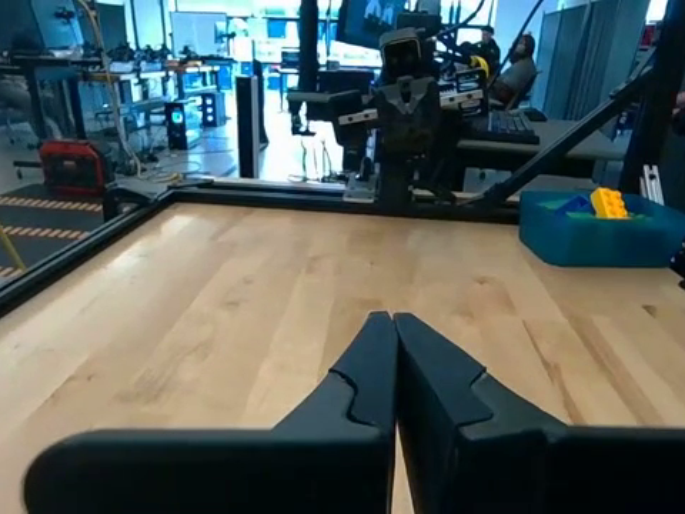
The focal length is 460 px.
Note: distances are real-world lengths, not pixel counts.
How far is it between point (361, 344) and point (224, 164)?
12.454 ft

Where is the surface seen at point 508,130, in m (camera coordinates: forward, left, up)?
(1.113, -0.401, 0.304)

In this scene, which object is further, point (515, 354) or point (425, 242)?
point (425, 242)

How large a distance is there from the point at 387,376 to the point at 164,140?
442.7cm

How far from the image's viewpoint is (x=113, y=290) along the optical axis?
458 millimetres

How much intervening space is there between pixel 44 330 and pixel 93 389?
0.103 metres

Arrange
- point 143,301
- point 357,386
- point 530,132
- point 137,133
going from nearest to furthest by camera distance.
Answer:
point 357,386 → point 143,301 → point 530,132 → point 137,133

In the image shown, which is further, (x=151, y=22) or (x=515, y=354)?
(x=151, y=22)

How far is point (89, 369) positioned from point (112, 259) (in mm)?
207

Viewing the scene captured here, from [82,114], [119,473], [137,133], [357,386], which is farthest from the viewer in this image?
[137,133]

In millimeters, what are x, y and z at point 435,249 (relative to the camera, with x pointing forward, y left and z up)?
(600, -121, 10)

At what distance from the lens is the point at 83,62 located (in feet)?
11.474

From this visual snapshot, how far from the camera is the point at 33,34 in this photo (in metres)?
3.350

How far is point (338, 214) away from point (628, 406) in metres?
0.462

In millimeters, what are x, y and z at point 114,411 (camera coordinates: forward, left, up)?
(308, 153, -104)

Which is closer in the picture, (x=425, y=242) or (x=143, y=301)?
(x=143, y=301)

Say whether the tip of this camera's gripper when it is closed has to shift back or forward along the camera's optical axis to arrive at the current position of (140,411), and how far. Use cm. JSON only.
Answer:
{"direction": "forward", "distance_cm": 20.0}

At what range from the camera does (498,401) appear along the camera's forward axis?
65 millimetres

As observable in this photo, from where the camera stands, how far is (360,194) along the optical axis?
74.3cm

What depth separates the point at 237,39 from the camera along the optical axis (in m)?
3.846

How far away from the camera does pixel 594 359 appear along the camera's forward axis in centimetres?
39.2

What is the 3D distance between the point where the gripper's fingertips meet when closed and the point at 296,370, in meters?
0.264

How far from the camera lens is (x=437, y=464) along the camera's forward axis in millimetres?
67

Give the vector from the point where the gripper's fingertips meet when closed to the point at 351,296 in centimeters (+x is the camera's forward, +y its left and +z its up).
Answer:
(36.5, 0.1, -2.0)

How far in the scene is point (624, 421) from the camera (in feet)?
1.063

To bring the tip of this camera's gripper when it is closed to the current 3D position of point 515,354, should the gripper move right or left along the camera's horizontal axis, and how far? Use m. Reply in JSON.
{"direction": "right", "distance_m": 0.138}

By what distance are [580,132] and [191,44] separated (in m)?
3.928
